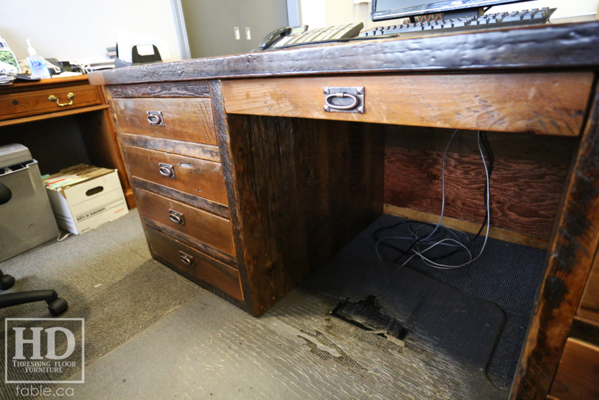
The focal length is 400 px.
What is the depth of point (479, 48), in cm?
62.0
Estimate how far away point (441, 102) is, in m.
0.685
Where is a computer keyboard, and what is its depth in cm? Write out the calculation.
Location: (465, 23)
Opposite edges: (358, 36), (554, 9)
Size in the image = sqrt((554 - 358)^2 + (36 - 9)^2) = 198 px
Physical size: about 44.6 cm
Depth = focal length * physical size / size in the image = 400 * 44.6 / 198 = 90.1 cm
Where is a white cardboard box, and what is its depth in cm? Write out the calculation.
Location: (85, 197)
Opposite edges: (48, 196), (124, 198)
Size in the image = sqrt((124 - 48)^2 + (198 - 196)^2) = 76 px
Physical size: about 35.0 cm
Depth = focal length * physical size / size in the image = 400 * 35.0 / 76 = 184.2 cm
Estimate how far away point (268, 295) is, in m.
1.235
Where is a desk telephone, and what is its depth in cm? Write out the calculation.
Location: (308, 35)
Opposite edges: (262, 41), (364, 26)
Size in the image = sqrt((364 - 262)^2 + (41 - 26)^2) = 103 px
Physical size: about 25.2 cm
Depth = focal length * physical size / size in the image = 400 * 25.2 / 103 = 97.9 cm
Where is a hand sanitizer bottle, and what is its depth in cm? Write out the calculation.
Location: (36, 63)
Opposite edges: (26, 40), (43, 78)
Size in the image = sqrt((43 - 26)^2 + (78 - 40)^2) = 42 px
Physical size: about 17.7 cm
Depth = focal length * physical size / size in the image = 400 * 17.7 / 42 = 168.6 cm
